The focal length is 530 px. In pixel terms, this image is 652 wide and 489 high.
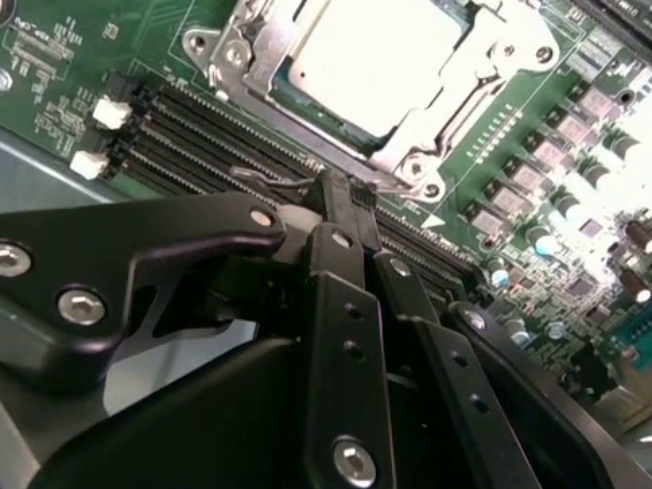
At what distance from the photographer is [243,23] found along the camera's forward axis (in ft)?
0.53

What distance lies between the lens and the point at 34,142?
18.4 cm

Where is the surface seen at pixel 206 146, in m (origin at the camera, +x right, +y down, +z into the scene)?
(-0.041, -0.034, 0.181)

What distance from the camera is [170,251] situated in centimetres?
8.9

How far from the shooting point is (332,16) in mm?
156

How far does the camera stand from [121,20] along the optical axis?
164mm

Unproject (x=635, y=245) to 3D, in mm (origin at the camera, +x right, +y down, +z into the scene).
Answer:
(116, 0, 205)

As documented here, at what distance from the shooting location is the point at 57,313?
0.07m

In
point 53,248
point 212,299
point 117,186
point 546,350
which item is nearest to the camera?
point 53,248

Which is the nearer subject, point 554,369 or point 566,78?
point 566,78

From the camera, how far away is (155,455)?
61 millimetres

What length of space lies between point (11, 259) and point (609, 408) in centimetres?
21.8

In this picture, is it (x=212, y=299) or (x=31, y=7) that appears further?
(x=31, y=7)

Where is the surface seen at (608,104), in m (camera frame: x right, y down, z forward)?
(0.088, -0.044, 0.170)

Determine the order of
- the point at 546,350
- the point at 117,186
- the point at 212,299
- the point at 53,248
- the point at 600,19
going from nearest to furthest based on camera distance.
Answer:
the point at 53,248 < the point at 212,299 < the point at 600,19 < the point at 117,186 < the point at 546,350

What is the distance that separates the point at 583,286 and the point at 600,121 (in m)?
0.07

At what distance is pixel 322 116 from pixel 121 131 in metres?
0.07

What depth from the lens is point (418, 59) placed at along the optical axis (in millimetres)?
163

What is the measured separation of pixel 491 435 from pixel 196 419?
0.04 m

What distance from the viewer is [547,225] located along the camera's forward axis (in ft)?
0.66

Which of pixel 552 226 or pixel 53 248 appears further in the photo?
pixel 552 226

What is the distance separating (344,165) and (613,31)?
9.1cm

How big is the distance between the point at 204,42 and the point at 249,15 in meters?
0.02
